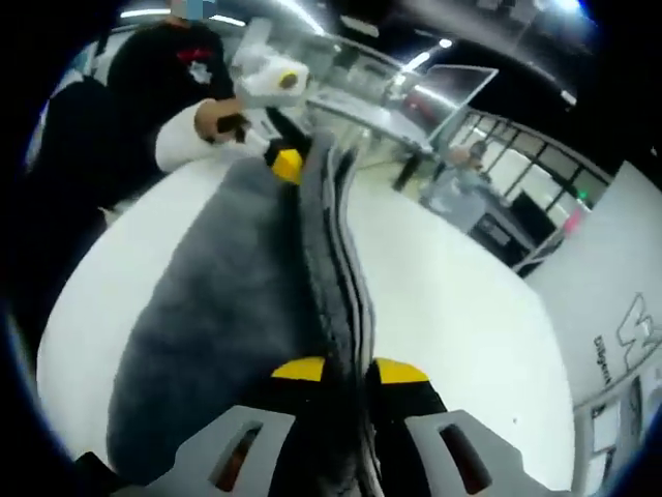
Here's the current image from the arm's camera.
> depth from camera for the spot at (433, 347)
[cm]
about 23.4 cm
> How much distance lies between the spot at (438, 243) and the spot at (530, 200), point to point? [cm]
about 360.1 cm
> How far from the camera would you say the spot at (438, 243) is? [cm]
about 41.8 cm
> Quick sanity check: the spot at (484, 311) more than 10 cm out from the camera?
yes
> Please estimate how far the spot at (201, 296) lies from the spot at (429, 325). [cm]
about 25.4 cm
